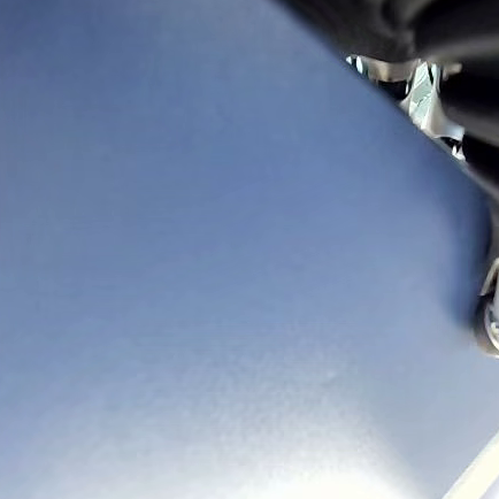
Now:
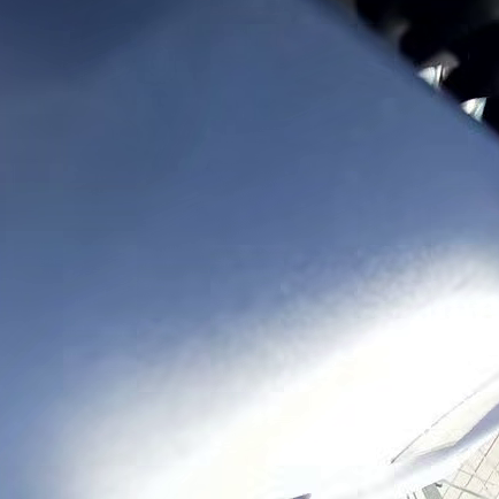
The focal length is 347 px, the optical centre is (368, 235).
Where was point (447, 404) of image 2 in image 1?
out of view
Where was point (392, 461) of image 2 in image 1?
out of view
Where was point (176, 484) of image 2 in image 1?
out of view
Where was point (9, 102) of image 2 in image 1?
out of view
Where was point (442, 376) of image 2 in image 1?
out of view
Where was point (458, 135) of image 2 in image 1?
moved
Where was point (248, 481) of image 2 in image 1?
out of view
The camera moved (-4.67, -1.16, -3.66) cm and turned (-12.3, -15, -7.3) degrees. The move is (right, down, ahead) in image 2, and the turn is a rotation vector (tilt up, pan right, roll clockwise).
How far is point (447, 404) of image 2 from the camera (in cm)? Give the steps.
In image 1: out of view, so can't triangulate
Estimated depth ≈ 11.2 cm
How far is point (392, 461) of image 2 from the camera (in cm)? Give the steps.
In image 1: out of view, so can't triangulate
Estimated depth ≈ 12.0 cm
